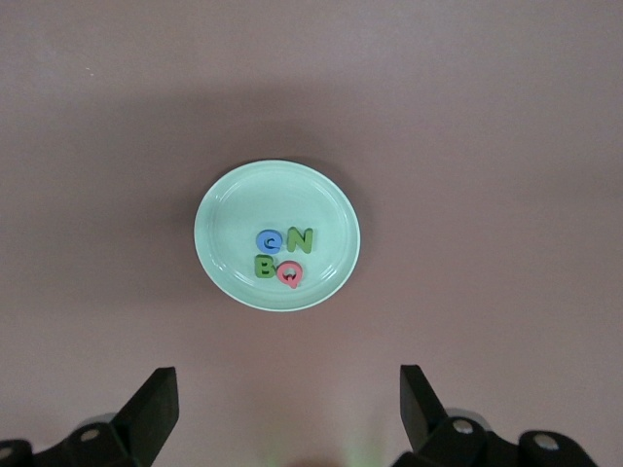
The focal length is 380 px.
- the surface at (334,391) depth estimate: 58.0cm
- est. distance the surface at (405,299) to the surface at (310,328): 13.9cm
- the surface at (112,54) distance to camera: 39.7cm
- far object the surface at (93,427) vs the surface at (405,299): the surface at (405,299)
- dist the surface at (334,391) to the surface at (46,217): 46.8cm
- distance camera to the surface at (310,328): 53.3cm
- the surface at (93,427) to the surface at (588,364) dist: 65.5cm
- farther one between the surface at (46,217) and the surface at (588,364): the surface at (588,364)
